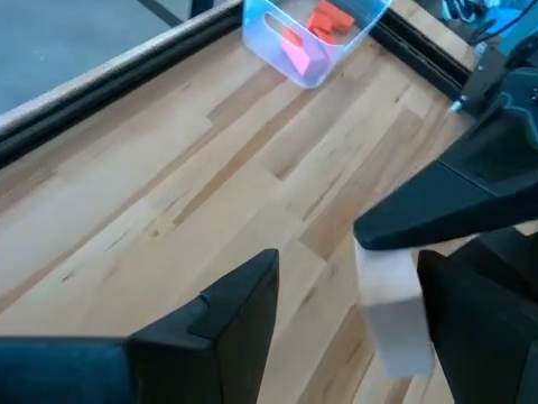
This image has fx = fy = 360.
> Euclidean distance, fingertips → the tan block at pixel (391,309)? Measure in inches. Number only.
0.7
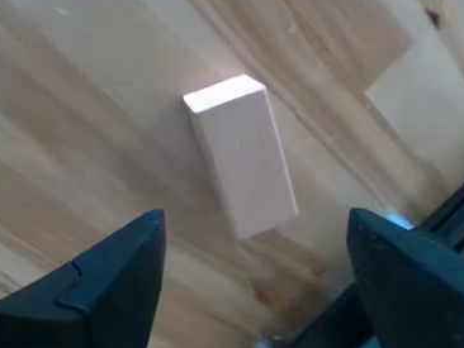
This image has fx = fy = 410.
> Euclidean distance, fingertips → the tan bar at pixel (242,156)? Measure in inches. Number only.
3.2
